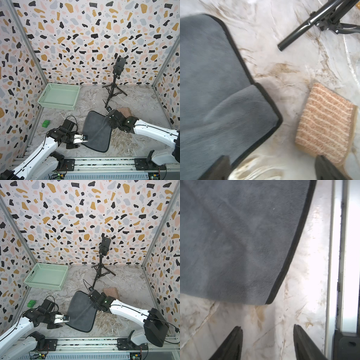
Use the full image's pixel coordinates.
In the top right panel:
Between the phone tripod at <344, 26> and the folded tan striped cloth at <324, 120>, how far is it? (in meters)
About 0.226 meters.

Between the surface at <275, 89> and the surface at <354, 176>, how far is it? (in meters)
About 0.243 meters.

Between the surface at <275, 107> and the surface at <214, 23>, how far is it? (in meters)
About 0.186 meters.

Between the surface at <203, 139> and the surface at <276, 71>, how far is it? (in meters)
About 0.169 meters.

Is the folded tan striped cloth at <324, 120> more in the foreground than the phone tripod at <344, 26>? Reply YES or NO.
YES

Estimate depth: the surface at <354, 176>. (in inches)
Depth: 9.5 inches.

